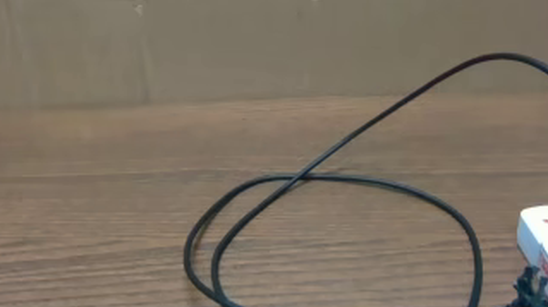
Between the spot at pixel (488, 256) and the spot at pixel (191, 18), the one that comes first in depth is the spot at pixel (488, 256).
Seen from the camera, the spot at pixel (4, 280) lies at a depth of 15.1 inches.
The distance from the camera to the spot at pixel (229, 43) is 24.1 inches.
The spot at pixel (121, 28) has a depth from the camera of 23.9 inches.
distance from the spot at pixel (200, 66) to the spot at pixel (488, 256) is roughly 14.6 inches
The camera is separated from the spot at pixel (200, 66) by 24.6 inches.
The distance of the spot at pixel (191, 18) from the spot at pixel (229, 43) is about 2.0 inches.
